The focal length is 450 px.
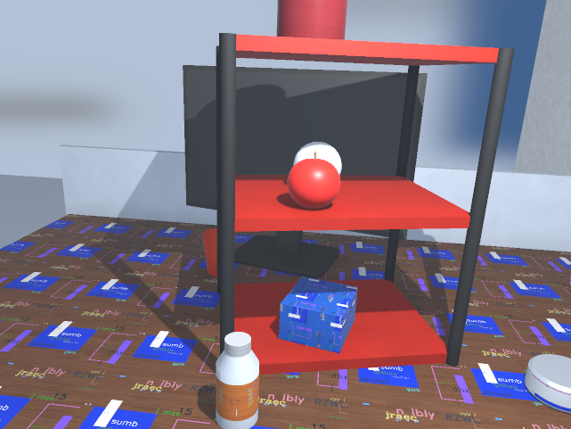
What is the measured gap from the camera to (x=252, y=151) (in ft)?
3.224

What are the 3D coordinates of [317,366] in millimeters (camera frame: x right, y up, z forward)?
(45, -210, 628)

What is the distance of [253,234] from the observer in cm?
116.0

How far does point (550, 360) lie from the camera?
61.7 cm

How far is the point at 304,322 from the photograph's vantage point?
65.1 cm

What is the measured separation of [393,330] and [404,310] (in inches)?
2.88

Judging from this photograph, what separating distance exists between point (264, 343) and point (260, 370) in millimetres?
51

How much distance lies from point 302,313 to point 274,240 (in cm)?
45.5

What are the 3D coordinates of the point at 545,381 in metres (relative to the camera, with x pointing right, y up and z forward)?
(0.331, -0.212, 0.578)

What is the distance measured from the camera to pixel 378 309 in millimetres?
772

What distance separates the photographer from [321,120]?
910 mm

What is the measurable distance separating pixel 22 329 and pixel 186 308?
251 millimetres

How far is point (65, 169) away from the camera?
4.016 ft

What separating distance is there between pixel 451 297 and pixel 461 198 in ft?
1.146

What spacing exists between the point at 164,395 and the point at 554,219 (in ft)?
3.284

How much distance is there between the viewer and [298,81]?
0.906 meters

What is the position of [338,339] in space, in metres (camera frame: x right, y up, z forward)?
(0.075, -0.176, 0.638)

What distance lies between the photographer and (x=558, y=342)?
72.9cm
